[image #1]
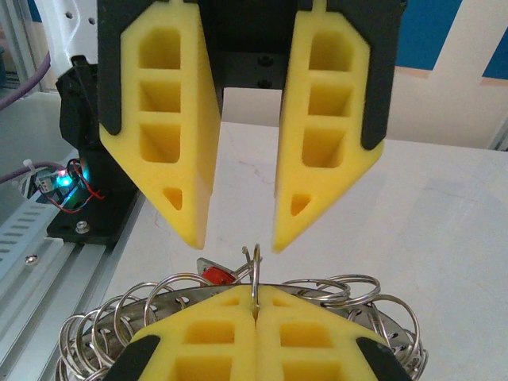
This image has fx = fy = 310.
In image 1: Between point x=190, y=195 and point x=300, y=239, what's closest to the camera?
point x=190, y=195
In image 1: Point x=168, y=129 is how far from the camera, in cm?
8.1 centimeters
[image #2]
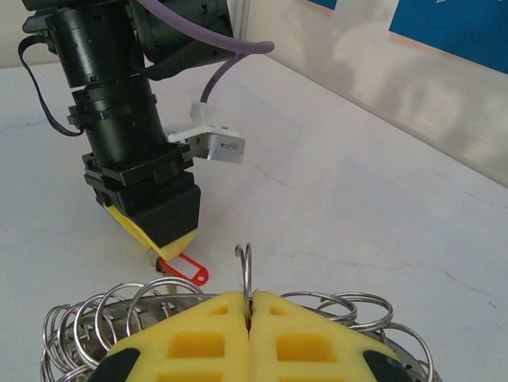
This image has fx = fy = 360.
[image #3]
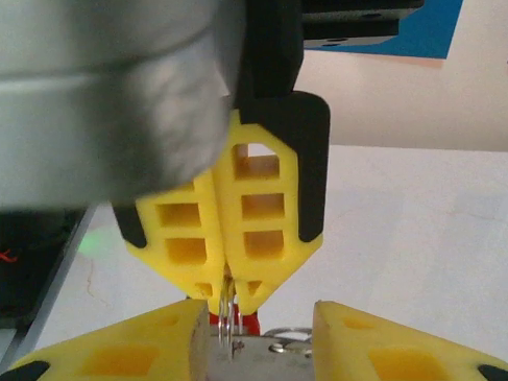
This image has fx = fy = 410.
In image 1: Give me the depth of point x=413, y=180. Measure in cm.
49.8 centimeters
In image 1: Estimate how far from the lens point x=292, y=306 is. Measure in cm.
7.8 centimeters
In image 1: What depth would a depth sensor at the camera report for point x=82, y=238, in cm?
30.8 centimeters
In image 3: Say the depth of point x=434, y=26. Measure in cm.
61.3 centimeters
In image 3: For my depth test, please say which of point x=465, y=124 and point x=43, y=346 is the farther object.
point x=465, y=124
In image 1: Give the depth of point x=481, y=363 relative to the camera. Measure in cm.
25.6 centimeters
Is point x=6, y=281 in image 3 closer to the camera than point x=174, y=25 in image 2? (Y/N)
N
